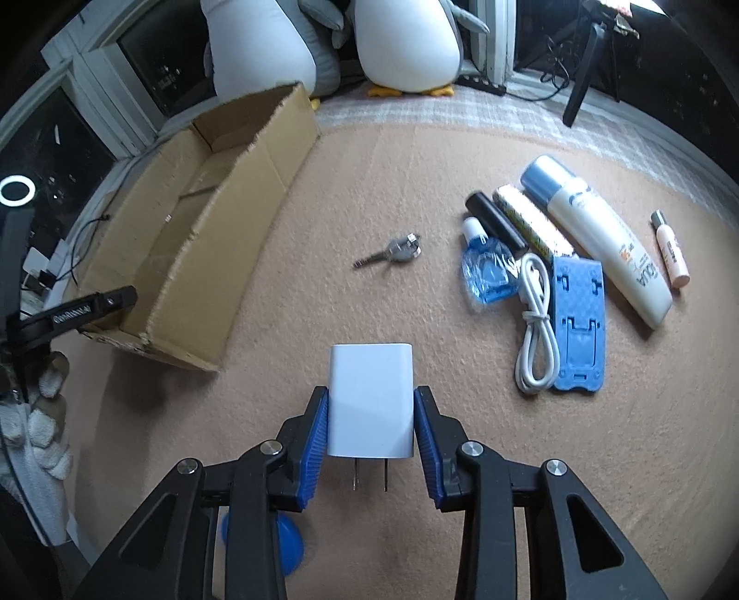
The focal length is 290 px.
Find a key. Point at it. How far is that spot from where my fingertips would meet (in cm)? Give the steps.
Where the fingertips would meet: at (373, 399), depth ≈ 12.9 cm
Key: at (390, 254), depth ≈ 17.5 cm
Ahead = object depth - fingertip depth = 17.5 - 12.9 = 4.6 cm
Right of the fingertips ≈ 1.1 cm
Down from the fingertips ≈ -7.8 cm
Straight-line distance = sqrt(ahead^2 + right^2 + down^2) = sqrt(4.6^2 + 1.1^2 + (-7.8)^2) = 9.1 cm
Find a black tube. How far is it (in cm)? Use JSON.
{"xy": [497, 221], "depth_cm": 16.0}
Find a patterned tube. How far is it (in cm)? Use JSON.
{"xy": [530, 221], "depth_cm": 16.0}
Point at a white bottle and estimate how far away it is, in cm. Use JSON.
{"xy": [600, 240], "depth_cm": 13.5}
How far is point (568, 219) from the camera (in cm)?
14.9
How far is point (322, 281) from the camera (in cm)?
17.9
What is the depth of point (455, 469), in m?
0.070
